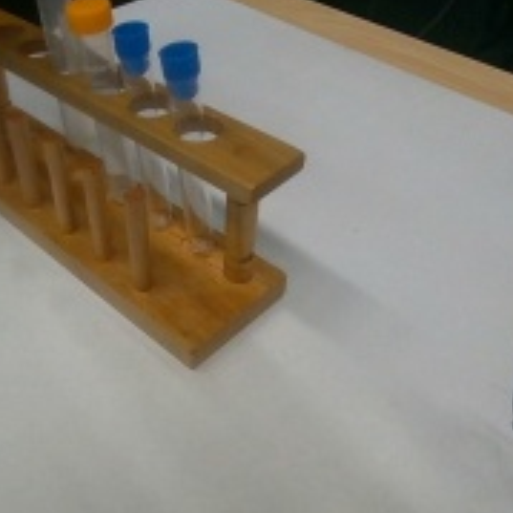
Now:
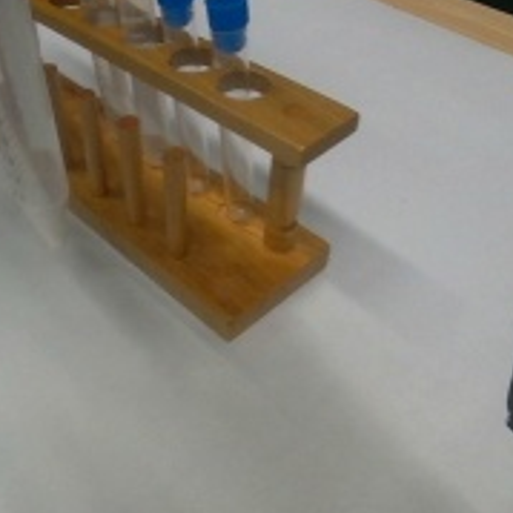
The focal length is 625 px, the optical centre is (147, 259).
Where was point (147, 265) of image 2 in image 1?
[114, 297]
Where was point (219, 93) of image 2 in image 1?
[175, 135]
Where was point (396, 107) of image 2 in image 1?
[349, 142]
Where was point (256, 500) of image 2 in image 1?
out of view
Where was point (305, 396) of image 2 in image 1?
[264, 419]
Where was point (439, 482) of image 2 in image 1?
[391, 496]
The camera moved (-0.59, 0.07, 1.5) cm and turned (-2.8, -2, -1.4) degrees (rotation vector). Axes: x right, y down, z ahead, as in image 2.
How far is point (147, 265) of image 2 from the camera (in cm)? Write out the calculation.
Match in image 1: (114, 297)
Lens distortion: small
Without the rotation = (114, 297) rotated by (2.8, 2, 1.4) degrees = (135, 266)
Shift in x = 135 − 147 = -12 px
Pixels from centre = 135 − 147 = -12 px
Depth = (focal length × move right − pixels from centre × move ahead) / shift = (625 × (-0.59) − (-12) × 1.5) / (-12) = (-368.75 − (-18)) / (-12) = -350.75 / (-12) = 29.2 cm
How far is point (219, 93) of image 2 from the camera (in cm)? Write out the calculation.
Match in image 1: (175, 135)
Lens distortion: small
Without the rotation = (175, 135) rotated by (2.8, 2, 1.4) degrees = (201, 104)
Shift in x = 201 − 219 = -18 px
Pixels from centre = 201 − 147 = 54 px
Depth = (focal length × move right − pixels from centre × move ahead) / shift = (625 × (-0.59) − 54 × 1.5) / (-18) = (-368.75 − 81) / (-18) = -449.75 / (-18) = 25.0 cm
